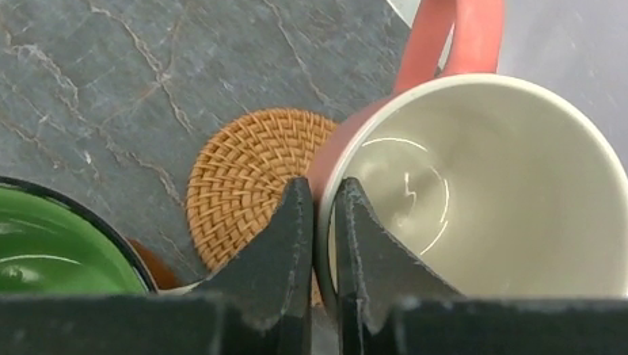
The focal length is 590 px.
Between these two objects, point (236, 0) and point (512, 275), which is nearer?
point (512, 275)

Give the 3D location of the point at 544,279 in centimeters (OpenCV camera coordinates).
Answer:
(6.3, 2.8, 16.0)

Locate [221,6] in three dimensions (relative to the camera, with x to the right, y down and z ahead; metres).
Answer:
(-0.049, -0.092, 0.310)

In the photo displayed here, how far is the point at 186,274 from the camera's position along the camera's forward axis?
27.1 centimetres

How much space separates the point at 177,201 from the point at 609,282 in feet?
0.635

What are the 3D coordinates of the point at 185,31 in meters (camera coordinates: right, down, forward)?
(-0.067, -0.076, 0.300)

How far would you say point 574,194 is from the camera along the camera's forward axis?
0.149 metres

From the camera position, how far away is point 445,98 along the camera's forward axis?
0.147 meters

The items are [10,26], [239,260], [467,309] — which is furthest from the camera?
[10,26]

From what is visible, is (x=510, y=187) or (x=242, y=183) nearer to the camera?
(x=510, y=187)

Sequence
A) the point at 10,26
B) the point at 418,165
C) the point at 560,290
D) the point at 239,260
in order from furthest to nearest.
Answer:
the point at 10,26, the point at 418,165, the point at 560,290, the point at 239,260

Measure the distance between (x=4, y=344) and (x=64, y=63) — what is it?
27.5 cm

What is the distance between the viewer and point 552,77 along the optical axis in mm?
322

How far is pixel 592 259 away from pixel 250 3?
0.752 ft

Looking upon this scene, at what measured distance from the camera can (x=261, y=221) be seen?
280 mm

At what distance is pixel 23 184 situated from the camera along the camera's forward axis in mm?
149

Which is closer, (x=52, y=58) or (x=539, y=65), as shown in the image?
(x=52, y=58)

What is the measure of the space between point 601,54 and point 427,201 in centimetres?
16.5

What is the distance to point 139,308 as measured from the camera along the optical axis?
0.113 ft

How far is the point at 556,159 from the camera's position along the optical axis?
0.491 feet

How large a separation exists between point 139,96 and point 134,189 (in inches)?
1.81

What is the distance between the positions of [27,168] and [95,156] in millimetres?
29

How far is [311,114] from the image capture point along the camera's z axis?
30.1 cm
